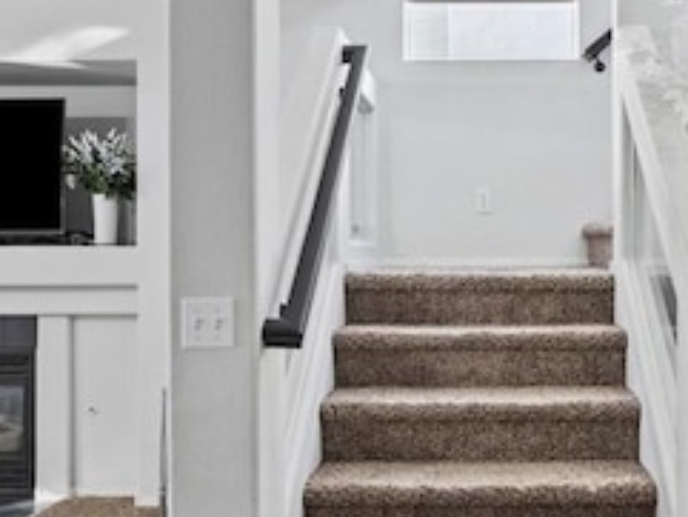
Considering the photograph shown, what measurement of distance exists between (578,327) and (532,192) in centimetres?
139

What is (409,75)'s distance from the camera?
447cm

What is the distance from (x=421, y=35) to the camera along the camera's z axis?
14.7 ft

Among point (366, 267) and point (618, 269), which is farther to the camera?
point (366, 267)

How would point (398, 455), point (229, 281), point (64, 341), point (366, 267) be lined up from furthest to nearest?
point (64, 341)
point (366, 267)
point (398, 455)
point (229, 281)

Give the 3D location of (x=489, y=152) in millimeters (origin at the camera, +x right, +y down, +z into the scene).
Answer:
(731, -523, 4394)

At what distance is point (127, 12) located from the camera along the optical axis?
15.3 feet

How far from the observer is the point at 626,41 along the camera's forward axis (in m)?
2.98

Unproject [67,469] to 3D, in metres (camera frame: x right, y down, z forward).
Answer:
(-1.35, 1.06, 4.81)

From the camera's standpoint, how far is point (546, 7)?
437 cm

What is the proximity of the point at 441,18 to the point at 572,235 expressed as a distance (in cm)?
127

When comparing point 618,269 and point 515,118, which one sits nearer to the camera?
point 618,269

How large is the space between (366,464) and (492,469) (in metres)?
0.39

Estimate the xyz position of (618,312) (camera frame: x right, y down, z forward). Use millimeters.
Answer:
(984, 194, 3114)

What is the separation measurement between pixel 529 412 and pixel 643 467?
0.38 m

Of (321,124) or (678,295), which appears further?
(321,124)

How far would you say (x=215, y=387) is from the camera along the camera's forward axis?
2152 millimetres

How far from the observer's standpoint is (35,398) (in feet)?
15.8

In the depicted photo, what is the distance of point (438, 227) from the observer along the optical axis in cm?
445

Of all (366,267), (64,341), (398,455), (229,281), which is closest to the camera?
(229,281)

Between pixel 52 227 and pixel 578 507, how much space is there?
3.30 metres

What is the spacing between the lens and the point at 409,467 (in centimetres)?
275

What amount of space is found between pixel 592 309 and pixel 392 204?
1525 millimetres
